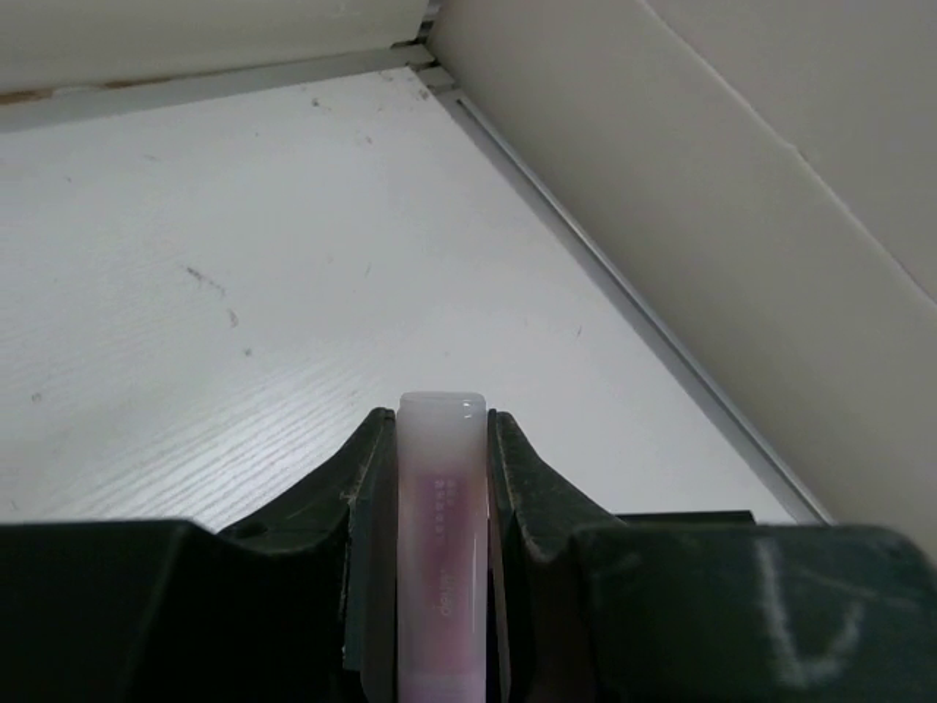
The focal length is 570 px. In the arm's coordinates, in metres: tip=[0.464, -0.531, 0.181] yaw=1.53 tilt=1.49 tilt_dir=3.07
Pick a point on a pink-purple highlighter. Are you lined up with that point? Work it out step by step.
Pink-purple highlighter: pixel (441, 425)
Spot straight below the gripper: (450, 422)
Offset right in the picture ≈ -0.002 m
Offset up in the picture ≈ -0.001 m
Picture right, in the arm's axes = (cos(yaw), sin(yaw)) = (cos(1.53), sin(1.53)) = (0.041, 0.999)
Picture up, in the arm's axes = (-sin(yaw), cos(yaw)) = (-0.999, 0.041)
Move = offset right * picture right + offset up * picture up = -0.002 * (0.041, 0.999) + (-0.001) * (-0.999, 0.041) = (0.001, -0.002) m
New position = tip + move = (0.464, -0.531) + (0.001, -0.002) = (0.465, -0.533) m
Length of the move = sqrt(0.001^2 + (-0.002)^2) = 0.002 m
Lined up (within 0.02 m)? 0.002 < 0.02, so yes
